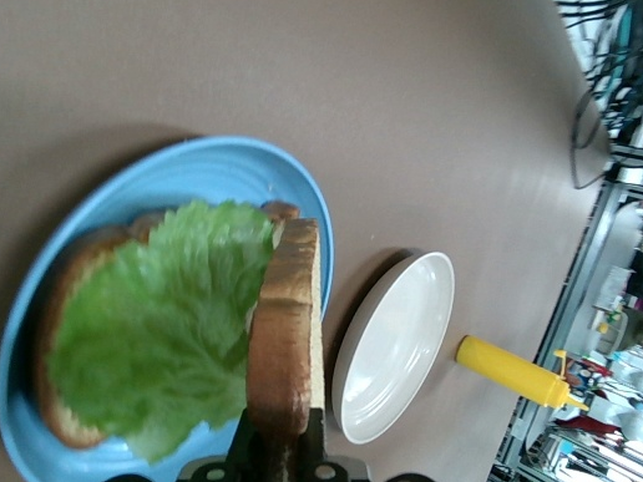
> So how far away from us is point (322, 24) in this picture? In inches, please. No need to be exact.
11 inches
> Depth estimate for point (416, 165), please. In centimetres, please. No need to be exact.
43 centimetres
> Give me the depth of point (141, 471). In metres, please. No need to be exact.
0.26 metres
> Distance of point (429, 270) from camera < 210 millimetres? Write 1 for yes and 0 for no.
0
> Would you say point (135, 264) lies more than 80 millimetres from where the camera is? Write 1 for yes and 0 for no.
1
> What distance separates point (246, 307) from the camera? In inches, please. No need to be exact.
8 inches
